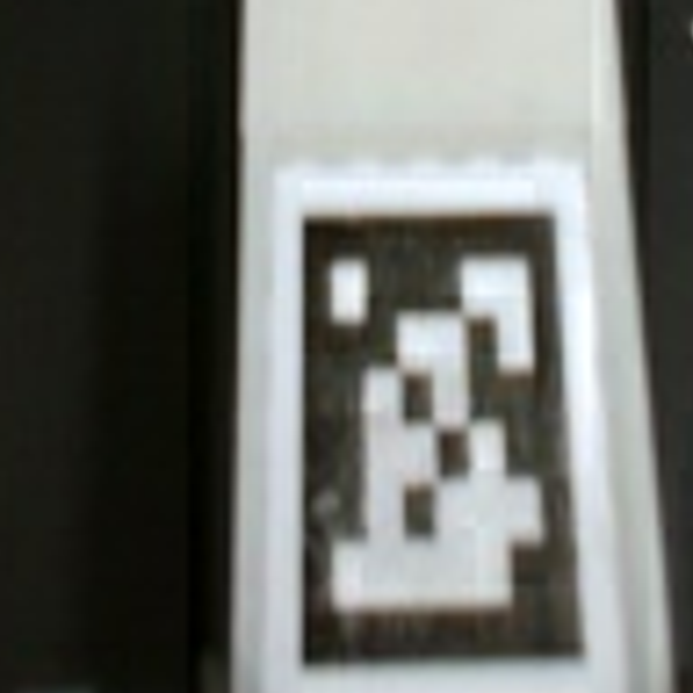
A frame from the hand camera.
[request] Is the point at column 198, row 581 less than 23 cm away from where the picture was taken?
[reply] yep
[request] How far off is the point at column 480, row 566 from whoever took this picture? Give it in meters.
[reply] Somewhere near 0.073 m.
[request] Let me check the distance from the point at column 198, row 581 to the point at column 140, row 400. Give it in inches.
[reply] Looks like 0.5 in.
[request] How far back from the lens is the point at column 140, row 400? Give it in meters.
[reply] About 0.115 m.
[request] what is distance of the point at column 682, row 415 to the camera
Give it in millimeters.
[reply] Its depth is about 115 mm.
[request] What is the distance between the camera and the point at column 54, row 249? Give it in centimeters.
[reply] Looks like 11.9 cm.
